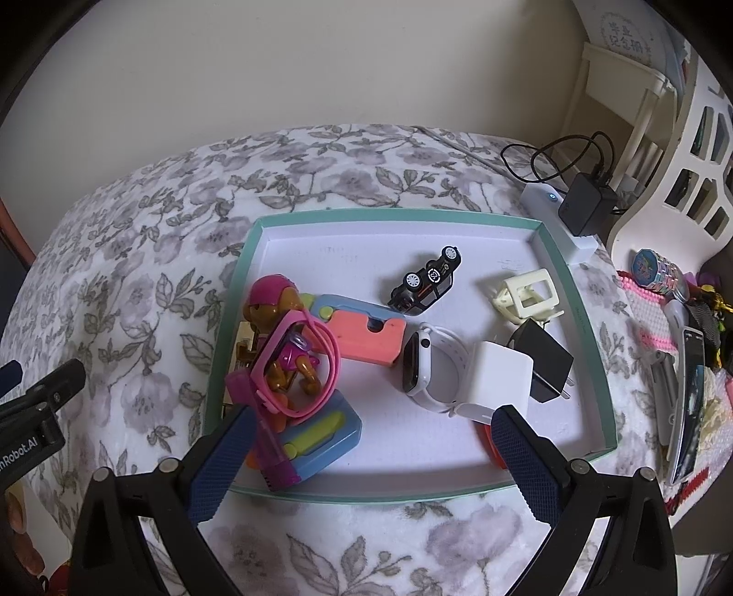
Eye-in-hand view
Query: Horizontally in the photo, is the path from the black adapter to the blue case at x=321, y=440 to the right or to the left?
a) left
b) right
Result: a
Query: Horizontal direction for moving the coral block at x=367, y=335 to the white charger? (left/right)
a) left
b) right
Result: b
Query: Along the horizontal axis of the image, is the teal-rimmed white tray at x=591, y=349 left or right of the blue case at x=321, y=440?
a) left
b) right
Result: b
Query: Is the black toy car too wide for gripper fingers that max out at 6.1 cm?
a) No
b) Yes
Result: a
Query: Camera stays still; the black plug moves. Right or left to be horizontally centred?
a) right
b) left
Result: b
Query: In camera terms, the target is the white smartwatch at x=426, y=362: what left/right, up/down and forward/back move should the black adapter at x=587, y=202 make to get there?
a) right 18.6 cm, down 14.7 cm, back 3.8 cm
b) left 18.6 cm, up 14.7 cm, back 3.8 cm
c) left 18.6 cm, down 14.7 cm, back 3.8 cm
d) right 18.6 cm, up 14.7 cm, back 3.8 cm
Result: c
